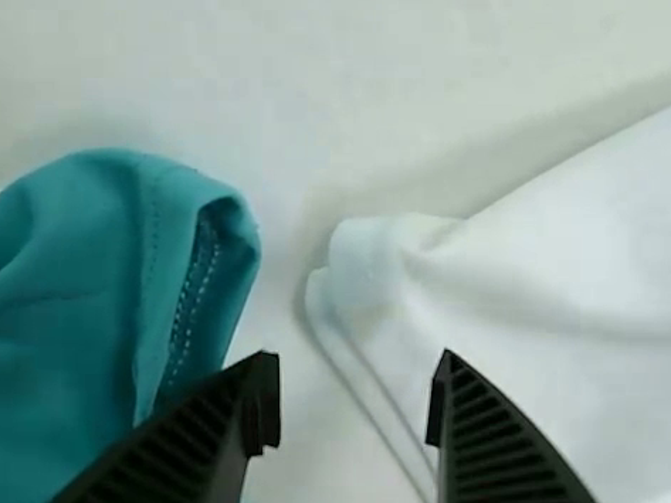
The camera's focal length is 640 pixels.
Judging by depth only, is pixel column 112, row 473 nearer to the viewer than pixel column 634, row 390?
Answer: yep
Who is nearer to the camera, pixel column 297, row 485 or pixel column 40, row 54?
Answer: pixel column 40, row 54
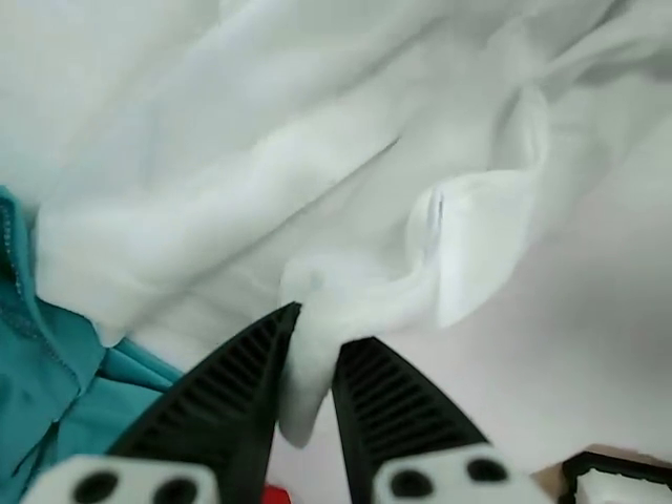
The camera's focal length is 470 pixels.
Judging by depth only, is pixel column 1, row 284 nearer to the viewer than pixel column 208, row 295?
Answer: yep
Who is nearer to the camera, pixel column 487, row 75 or pixel column 526, row 317?
Answer: pixel column 487, row 75
